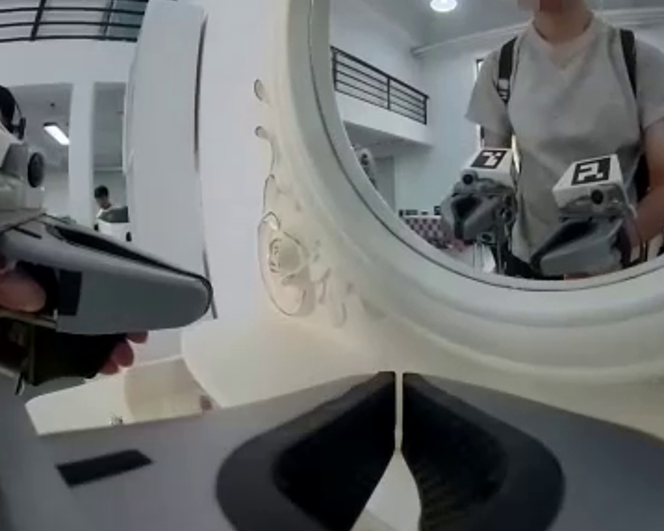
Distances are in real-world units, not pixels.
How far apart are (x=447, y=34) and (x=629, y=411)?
617.5 cm

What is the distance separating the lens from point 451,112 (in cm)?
457.0

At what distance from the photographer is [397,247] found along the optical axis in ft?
0.741

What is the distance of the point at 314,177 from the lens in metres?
0.261

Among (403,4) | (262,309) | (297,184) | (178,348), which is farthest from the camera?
(403,4)

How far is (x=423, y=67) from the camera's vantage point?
15.520 feet

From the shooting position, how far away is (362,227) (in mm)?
237

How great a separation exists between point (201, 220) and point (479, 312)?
120.9 cm

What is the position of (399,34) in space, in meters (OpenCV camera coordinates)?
(1.092, -4.492, 4.305)

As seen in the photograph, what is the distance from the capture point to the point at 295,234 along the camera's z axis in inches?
12.75

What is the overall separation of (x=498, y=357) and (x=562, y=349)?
41 mm

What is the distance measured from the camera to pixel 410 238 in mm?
239

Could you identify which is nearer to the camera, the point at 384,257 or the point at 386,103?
the point at 384,257

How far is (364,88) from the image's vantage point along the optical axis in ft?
13.468

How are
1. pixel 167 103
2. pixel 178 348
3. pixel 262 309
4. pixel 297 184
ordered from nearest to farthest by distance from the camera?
pixel 297 184 → pixel 262 309 → pixel 167 103 → pixel 178 348

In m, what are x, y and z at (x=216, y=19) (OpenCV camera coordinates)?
(-0.495, -0.900, 0.843)

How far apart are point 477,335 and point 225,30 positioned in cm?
109.7

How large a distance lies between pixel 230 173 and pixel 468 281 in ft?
2.454

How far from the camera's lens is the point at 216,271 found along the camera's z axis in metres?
1.087

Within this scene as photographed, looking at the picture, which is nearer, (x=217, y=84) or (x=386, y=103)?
(x=217, y=84)

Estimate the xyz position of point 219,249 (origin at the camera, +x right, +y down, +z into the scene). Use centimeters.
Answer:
(-39.0, -5.0, 98.1)

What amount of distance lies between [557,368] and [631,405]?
0.177ft

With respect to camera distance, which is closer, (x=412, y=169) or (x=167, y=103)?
(x=167, y=103)
